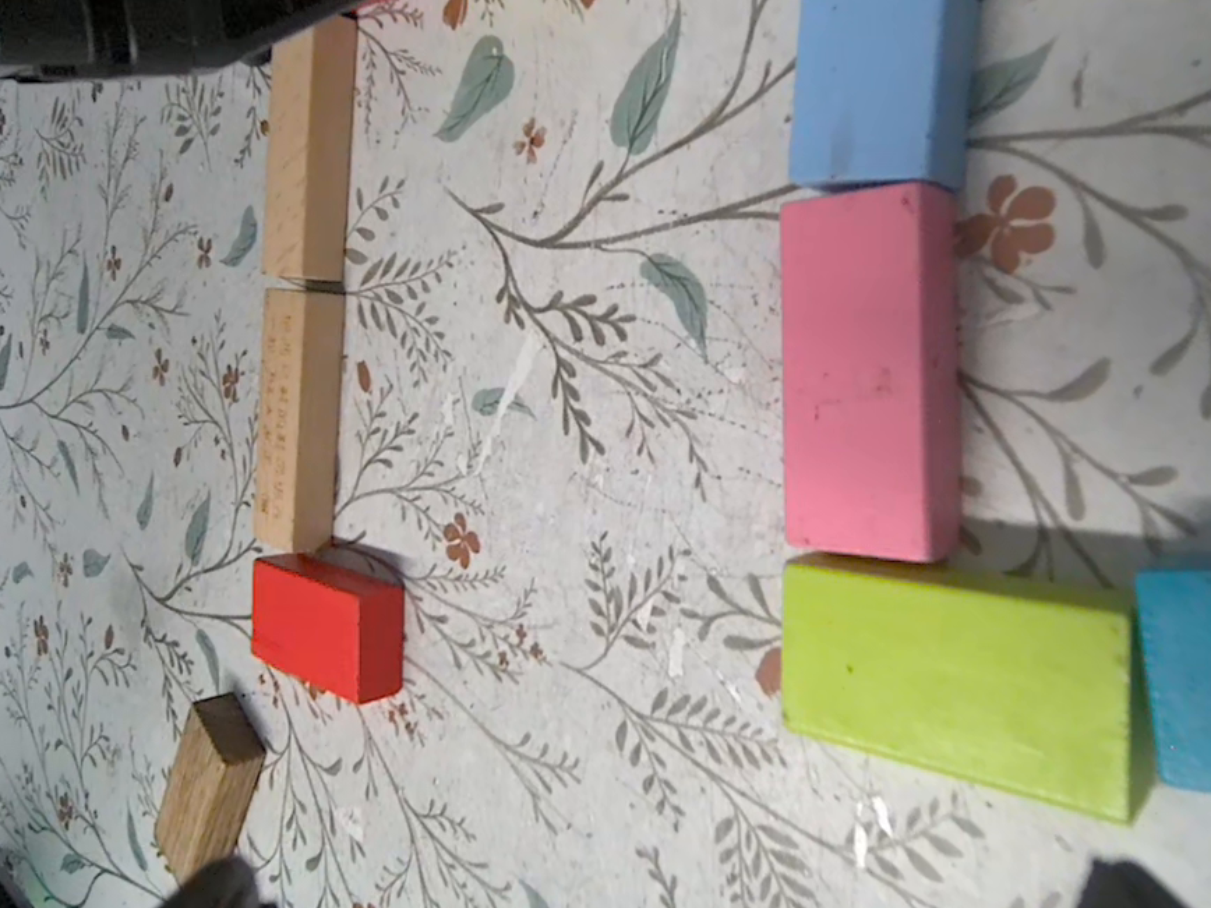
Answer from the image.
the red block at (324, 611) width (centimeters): 3.5
